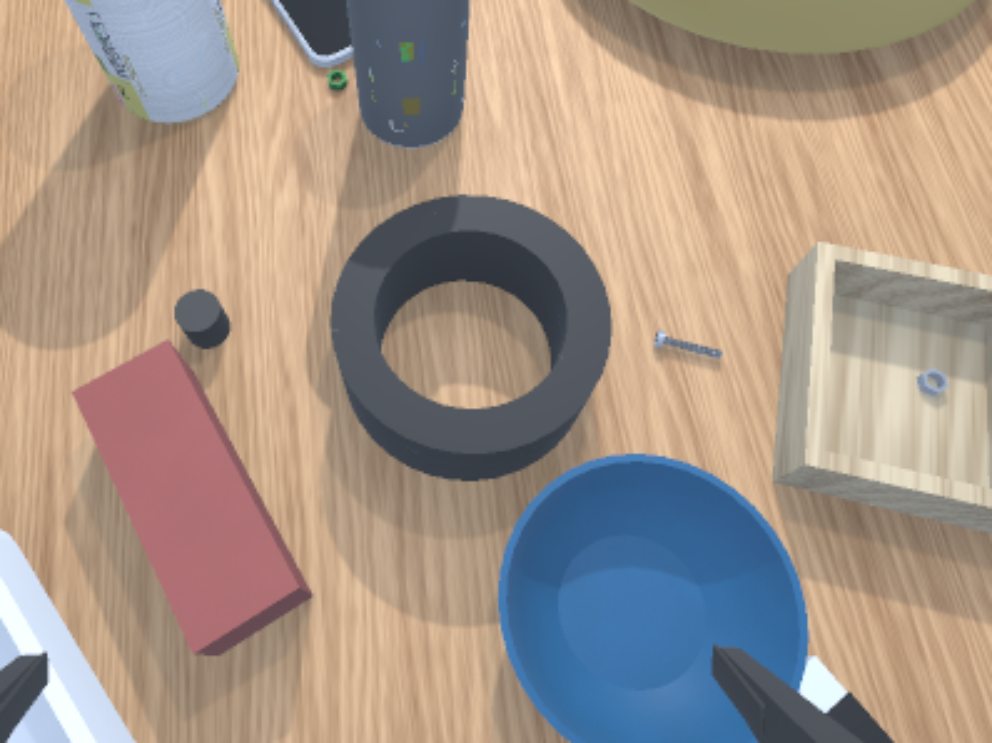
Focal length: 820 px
Question: What up/down adjustment of the end effector, in its own frame, centers it on the bolt seen at (684, 345), in centimeters? Digits only. Positive means down.
Answer: -0.9

Question: quick one: wrist camera frame, up or down for the fingers to point at the roll of tape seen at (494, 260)
Answer: up

Question: What's the sideways correction so the jaws line up with the plug, in centimeters? Digits only. Use signs: + is right.
Answer: 16.5

Question: distance gripper fingertips→the block, in centimeters? Digits only.
Answer: 20.7

Question: How far back from the lens is the bolt seen at (684, 345), in centimeters? Digits only.
Answer: 36.0

Question: sideways and vertical correction to aim the gripper at the cylinder seen at (203, 317), in centimeters? Digits only. Count right and down as positive.
Answer: [-7.8, -2.1]

Question: Would the cylinder seen at (203, 317) remain out ahead of the end effector after it moves 40cm forward?
Answer: no

